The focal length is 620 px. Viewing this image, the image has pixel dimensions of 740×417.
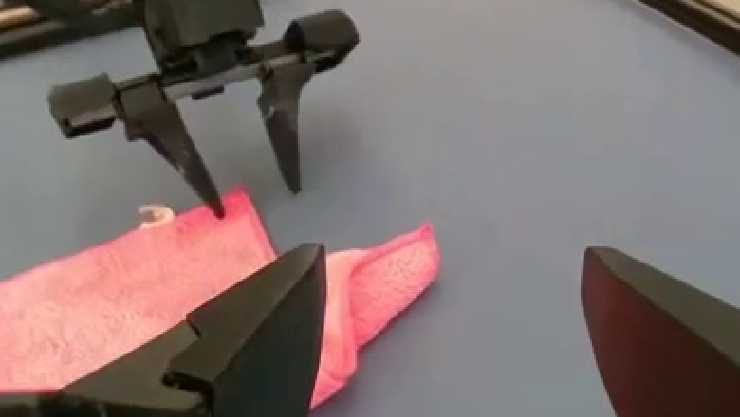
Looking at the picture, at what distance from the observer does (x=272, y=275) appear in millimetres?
90

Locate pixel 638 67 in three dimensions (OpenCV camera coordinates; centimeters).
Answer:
(20.1, -10.6, 44.5)

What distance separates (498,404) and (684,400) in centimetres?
19.2

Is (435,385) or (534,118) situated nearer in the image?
(435,385)

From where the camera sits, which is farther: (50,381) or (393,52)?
(393,52)

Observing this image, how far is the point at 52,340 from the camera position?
0.311 m

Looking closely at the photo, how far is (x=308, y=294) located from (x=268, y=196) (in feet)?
1.014

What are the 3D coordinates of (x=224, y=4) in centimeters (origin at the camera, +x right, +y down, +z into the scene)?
(-7.9, -11.2, 33.1)

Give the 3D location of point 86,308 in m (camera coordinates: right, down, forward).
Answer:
(-0.147, 0.051, 0.327)

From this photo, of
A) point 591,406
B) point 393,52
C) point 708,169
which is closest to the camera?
point 591,406

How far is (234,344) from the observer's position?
0.069m

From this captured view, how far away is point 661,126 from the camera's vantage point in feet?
1.262

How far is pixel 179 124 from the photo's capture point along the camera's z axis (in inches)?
13.95

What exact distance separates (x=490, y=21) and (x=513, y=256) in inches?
11.86

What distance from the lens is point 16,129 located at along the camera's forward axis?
1.708ft

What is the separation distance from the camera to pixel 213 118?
19.22 inches

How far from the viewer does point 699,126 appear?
37.8 cm

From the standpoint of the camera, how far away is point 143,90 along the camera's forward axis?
34.7 cm

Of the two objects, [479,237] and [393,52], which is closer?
[479,237]

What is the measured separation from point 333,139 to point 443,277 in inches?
6.21

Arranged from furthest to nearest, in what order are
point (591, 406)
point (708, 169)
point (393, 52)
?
point (393, 52)
point (708, 169)
point (591, 406)

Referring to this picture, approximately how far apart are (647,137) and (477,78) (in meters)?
0.142

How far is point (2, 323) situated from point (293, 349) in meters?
0.306
